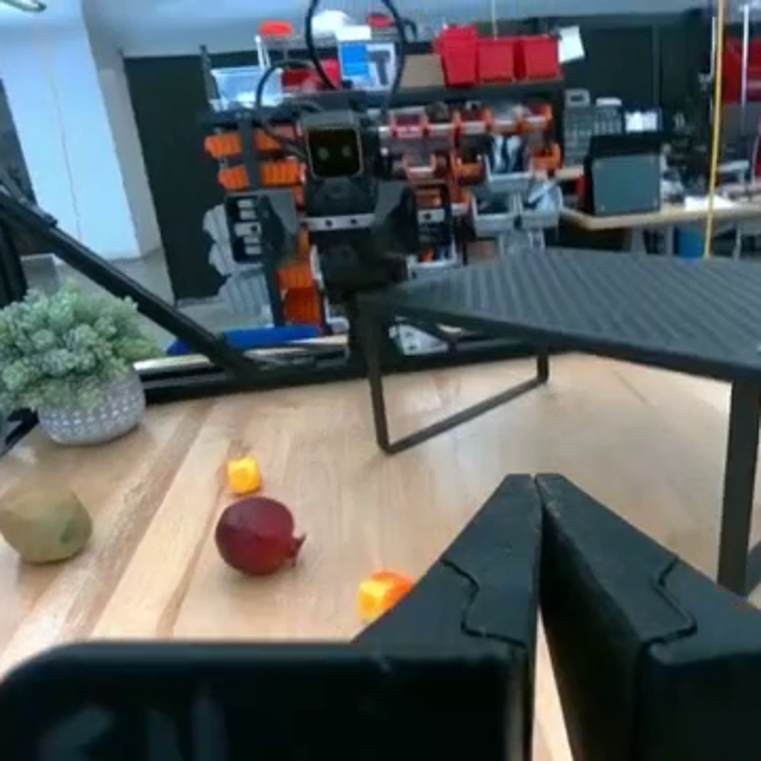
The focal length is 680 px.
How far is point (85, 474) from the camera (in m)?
0.593
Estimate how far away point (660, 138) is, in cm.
233.4
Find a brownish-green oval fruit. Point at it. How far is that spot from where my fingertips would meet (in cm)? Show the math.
Where the fingertips would meet: at (528, 501), depth ≈ 10.9 cm
Brownish-green oval fruit: at (41, 514), depth ≈ 45.0 cm
Ahead = object depth - fingertip depth = 45.0 - 10.9 = 34.1 cm
Right of the fingertips ≈ -29.1 cm
Down from the fingertips ≈ 6.7 cm
Straight-line distance = √(ahead² + right² + down²) = √(34.1² + (-29.1)² + 6.7²) = 45.3 cm
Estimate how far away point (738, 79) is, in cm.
446.7
